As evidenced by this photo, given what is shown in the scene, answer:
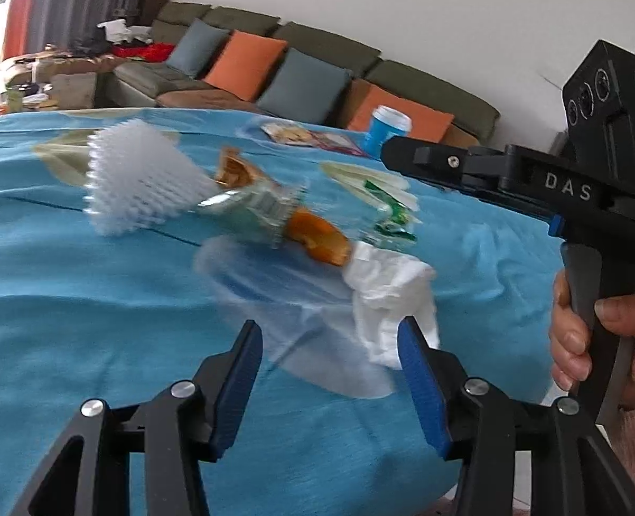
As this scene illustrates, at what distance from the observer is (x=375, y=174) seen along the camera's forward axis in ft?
1.162

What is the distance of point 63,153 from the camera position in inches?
7.62

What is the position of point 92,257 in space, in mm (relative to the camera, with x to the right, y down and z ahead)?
(-119, 1, 143)

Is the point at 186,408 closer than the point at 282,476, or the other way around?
the point at 186,408

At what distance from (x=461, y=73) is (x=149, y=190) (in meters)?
1.617

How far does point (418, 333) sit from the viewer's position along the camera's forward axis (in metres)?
0.106

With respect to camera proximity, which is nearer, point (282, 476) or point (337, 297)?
point (282, 476)

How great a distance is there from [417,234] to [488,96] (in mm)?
1438

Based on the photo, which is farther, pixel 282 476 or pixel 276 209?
pixel 276 209

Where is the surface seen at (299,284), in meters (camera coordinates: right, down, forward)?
(-0.010, 0.015, 0.183)

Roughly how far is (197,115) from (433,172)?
273 mm

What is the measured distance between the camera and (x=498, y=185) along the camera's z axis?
0.136 metres

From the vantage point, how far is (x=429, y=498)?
0.349 ft

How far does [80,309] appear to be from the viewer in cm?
11.7

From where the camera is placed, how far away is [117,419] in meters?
0.068

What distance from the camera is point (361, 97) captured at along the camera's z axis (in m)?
1.326

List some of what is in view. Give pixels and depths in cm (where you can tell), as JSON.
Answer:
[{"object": "clear plastic lid", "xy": [258, 210]}, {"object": "white foam net", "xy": [136, 180]}, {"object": "crumpled white tissue", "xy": [389, 291], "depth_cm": 16.6}, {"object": "blue tablecloth", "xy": [36, 332]}, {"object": "orange peel", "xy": [316, 238], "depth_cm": 20.1}]

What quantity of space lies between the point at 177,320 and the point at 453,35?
172.5cm
